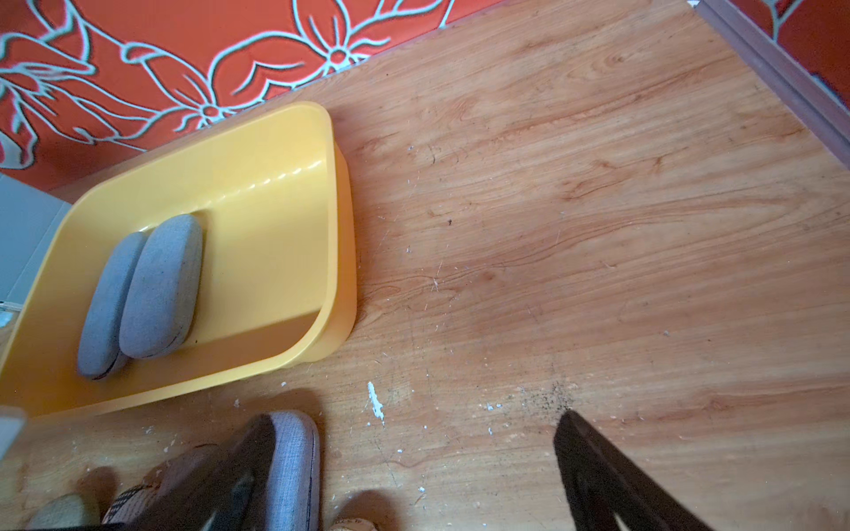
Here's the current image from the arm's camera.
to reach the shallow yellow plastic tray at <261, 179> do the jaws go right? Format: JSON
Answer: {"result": false}
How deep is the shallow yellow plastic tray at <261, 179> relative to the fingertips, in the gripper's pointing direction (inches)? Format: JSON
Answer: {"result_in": 12.2}
